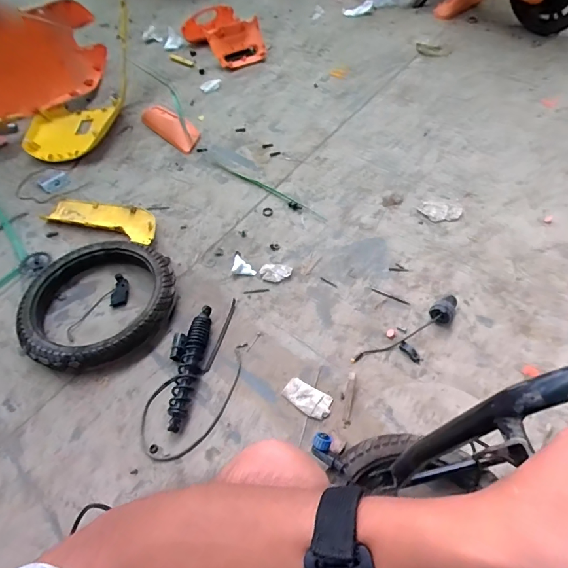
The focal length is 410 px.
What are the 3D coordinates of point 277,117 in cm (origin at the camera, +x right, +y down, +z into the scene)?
(-2.5, -59.4, 145.9)

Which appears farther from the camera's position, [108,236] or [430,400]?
[108,236]

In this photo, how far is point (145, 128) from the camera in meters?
1.398

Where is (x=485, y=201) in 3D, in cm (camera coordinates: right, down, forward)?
(56.0, -22.9, 113.9)

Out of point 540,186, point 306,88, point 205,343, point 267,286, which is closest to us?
point 205,343

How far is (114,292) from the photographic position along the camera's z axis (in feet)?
3.172

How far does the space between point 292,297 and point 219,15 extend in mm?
1587

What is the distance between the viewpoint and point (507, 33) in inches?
67.22

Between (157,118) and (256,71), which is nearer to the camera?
(157,118)

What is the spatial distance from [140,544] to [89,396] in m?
0.689

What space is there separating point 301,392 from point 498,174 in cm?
89.6

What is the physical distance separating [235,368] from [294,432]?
184 mm

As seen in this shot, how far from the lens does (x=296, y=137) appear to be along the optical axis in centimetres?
138.6

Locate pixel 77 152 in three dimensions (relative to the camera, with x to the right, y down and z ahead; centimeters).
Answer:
(-65.2, -41.7, 129.2)

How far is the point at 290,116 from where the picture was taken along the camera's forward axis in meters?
1.463

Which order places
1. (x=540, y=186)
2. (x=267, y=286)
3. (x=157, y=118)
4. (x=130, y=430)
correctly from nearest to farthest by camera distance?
1. (x=130, y=430)
2. (x=267, y=286)
3. (x=540, y=186)
4. (x=157, y=118)

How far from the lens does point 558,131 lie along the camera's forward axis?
133.4 centimetres

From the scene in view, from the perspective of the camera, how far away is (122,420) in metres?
0.812

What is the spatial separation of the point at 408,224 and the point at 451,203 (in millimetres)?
147

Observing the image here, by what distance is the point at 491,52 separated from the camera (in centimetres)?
160.4

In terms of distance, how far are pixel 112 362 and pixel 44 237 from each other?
0.441 meters

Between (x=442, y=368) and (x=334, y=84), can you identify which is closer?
(x=442, y=368)

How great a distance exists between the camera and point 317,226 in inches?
44.59
